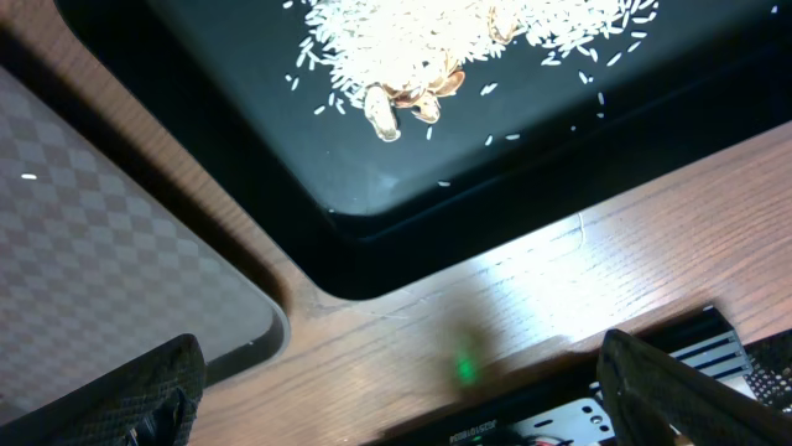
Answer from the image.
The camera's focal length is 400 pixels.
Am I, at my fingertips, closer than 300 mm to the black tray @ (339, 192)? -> yes
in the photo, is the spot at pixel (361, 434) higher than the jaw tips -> no
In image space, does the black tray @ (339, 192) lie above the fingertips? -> yes
